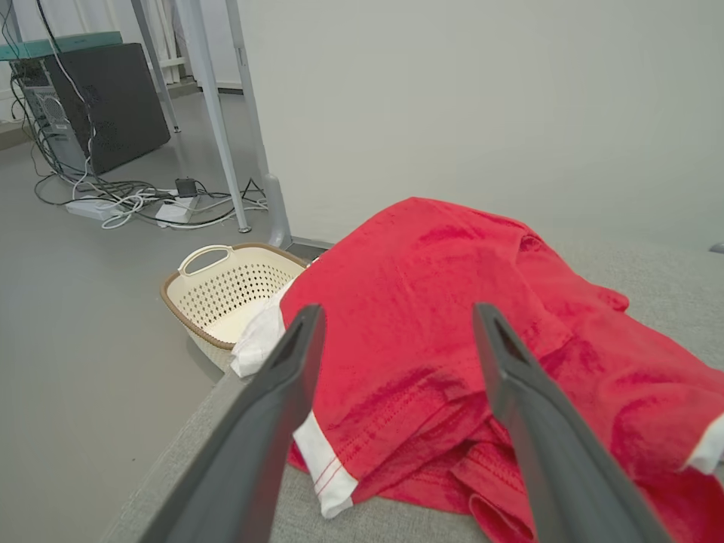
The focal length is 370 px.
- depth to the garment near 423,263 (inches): 9
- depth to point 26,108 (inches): 57
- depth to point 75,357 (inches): 34
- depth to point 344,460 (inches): 7
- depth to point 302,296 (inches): 10
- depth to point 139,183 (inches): 60
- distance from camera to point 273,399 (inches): 3
